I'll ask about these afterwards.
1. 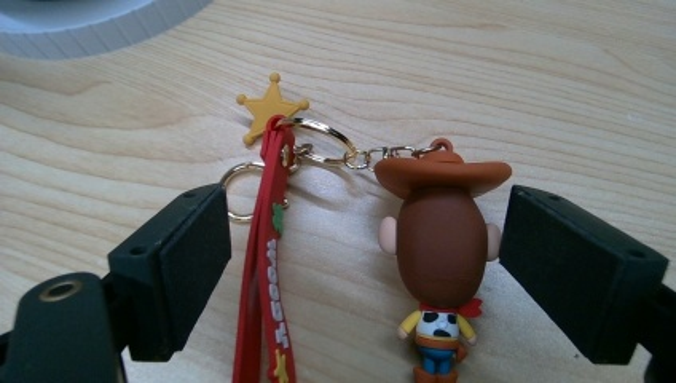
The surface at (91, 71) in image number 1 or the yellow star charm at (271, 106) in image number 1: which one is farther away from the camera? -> surface at (91, 71) in image number 1
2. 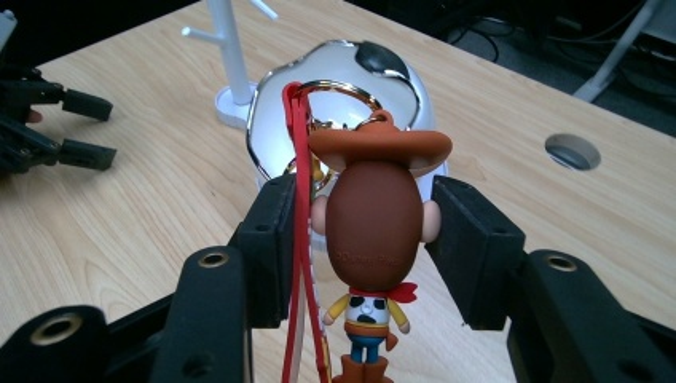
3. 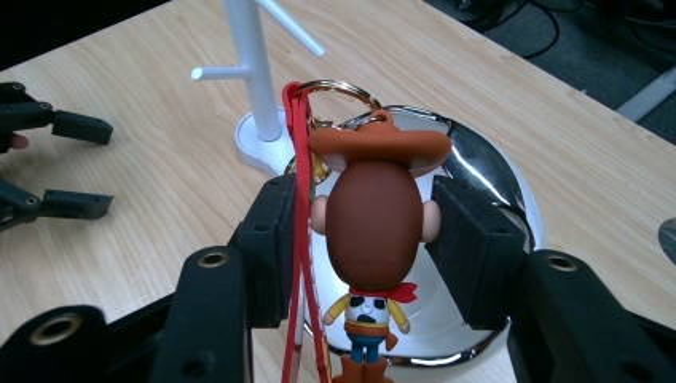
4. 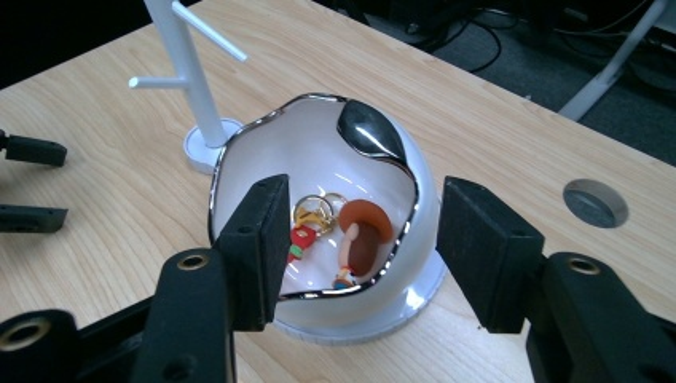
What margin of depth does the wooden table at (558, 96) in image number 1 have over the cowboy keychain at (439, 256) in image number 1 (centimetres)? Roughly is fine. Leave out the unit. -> 5
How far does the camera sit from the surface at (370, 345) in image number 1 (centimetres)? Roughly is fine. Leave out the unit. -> 11
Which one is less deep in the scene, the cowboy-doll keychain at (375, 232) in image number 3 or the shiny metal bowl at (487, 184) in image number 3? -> cowboy-doll keychain
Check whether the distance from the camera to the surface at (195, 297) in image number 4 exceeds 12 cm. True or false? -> false
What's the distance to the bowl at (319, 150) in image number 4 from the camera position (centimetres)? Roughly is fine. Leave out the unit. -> 24
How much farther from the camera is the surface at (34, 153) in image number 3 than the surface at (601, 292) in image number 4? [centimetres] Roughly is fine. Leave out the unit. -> 24
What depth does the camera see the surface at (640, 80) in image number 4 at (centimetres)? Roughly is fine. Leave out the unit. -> 134
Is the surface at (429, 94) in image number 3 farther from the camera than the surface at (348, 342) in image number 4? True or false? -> true
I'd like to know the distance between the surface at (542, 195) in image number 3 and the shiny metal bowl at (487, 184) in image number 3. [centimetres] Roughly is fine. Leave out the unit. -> 17
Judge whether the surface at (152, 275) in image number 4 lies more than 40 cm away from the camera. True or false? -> false
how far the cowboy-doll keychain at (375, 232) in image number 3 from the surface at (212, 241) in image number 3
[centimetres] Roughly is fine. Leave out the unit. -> 20
